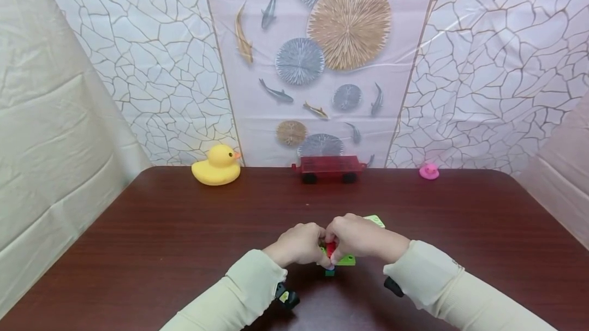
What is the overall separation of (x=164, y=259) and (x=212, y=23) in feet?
1.660

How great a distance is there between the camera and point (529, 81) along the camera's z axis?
506 millimetres

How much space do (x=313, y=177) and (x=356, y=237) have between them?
1.092 ft

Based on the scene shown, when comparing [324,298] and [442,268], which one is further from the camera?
[324,298]

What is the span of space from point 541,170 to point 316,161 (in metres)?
0.512

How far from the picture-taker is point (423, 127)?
0.632 m

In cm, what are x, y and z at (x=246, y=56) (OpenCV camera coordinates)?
(-9.7, -24.6, 54.6)

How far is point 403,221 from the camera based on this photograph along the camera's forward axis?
1.815ft

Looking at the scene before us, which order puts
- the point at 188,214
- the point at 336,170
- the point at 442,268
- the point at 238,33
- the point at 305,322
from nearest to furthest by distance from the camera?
1. the point at 442,268
2. the point at 305,322
3. the point at 238,33
4. the point at 188,214
5. the point at 336,170

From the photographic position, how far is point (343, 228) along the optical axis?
369 millimetres

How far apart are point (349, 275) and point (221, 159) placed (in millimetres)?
416

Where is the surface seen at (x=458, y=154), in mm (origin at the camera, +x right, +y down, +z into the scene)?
(428, -31, 681)

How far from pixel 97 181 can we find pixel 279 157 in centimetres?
42.3

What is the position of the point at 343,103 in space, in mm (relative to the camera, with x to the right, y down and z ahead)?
(110, -156, 600)

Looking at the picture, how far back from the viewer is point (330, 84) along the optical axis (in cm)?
56.7

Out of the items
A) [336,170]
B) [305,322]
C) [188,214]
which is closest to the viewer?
[305,322]

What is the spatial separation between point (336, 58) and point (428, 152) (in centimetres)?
36.4

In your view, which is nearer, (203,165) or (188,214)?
(188,214)

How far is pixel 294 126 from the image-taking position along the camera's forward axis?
651 millimetres

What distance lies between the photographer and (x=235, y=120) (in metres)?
0.659

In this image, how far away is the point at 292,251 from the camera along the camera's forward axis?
0.361 m

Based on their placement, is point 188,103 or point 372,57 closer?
point 372,57

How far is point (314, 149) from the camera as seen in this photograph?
0.695 meters
